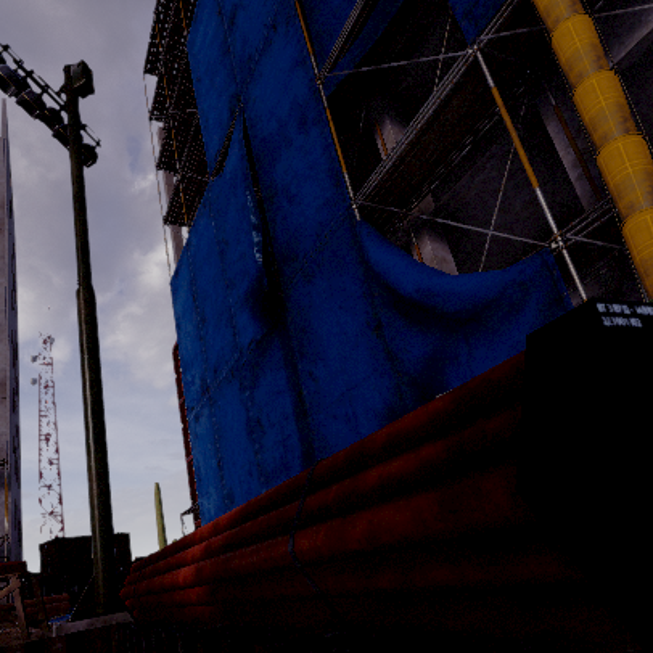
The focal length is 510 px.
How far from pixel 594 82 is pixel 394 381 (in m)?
6.09

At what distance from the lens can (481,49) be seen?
9700 mm

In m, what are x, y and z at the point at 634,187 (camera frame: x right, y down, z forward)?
(3.15, -1.39, 5.95)

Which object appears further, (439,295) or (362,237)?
(362,237)

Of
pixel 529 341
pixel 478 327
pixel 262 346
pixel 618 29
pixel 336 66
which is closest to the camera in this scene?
pixel 529 341

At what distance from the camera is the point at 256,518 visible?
2737mm

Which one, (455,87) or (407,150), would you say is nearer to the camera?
(455,87)

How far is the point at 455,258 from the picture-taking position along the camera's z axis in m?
15.3

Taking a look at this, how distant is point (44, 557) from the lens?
1321 inches

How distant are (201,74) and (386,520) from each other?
82.5ft

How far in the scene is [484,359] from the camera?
8.74 meters

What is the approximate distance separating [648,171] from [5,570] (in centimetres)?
998

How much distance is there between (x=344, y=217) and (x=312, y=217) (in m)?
1.61

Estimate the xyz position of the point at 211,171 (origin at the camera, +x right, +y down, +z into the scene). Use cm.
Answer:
(-485, -636, 2197)

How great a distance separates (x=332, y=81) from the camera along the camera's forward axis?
14.2 m

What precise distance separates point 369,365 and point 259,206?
8.75 metres

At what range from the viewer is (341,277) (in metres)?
13.0

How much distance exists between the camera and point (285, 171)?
15.9 metres

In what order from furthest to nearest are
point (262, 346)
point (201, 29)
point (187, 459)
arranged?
point (187, 459) > point (201, 29) > point (262, 346)

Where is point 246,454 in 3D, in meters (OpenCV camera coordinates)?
(-2.88, 4.65, 18.01)

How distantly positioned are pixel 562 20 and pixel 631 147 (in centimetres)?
225

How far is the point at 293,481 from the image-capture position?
245cm

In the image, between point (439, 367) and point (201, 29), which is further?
point (201, 29)
